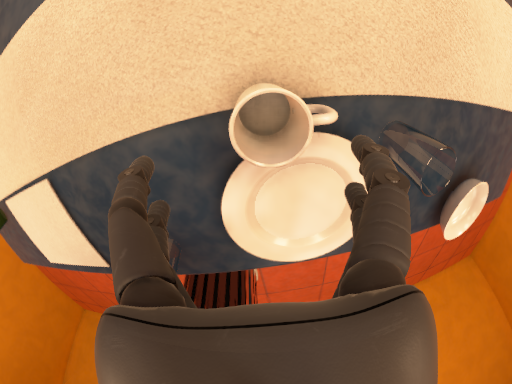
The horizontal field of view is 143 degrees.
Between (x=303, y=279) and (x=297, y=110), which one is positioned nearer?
(x=297, y=110)

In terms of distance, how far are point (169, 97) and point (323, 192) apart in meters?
0.263

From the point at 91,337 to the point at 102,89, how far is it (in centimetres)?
457.9

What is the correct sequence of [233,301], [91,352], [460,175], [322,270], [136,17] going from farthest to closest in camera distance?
[91,352], [322,270], [233,301], [460,175], [136,17]

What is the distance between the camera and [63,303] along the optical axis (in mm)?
2285

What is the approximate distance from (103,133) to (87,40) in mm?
144

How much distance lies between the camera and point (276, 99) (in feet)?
0.758

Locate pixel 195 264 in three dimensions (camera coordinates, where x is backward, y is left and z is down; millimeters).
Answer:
(-418, 133, 159)

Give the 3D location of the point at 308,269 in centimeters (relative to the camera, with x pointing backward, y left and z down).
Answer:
(-174.3, -48.0, 70.9)

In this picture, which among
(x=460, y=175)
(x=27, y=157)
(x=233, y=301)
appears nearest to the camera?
(x=27, y=157)

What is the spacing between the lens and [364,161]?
0.097 meters

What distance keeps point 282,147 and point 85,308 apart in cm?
503.1

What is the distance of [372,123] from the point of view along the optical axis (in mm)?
255

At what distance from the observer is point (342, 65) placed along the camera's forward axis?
0.673 feet

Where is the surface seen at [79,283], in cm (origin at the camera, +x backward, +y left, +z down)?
(-203.4, 263.5, 136.6)

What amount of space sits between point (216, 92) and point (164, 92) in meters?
0.067

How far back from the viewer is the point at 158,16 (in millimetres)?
159

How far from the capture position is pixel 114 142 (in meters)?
0.248

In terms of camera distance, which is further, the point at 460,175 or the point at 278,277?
the point at 278,277

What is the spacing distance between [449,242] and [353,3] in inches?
124.33

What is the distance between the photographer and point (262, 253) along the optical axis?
37.2 cm

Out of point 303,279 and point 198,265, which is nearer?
point 198,265

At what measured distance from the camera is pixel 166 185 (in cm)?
30.1
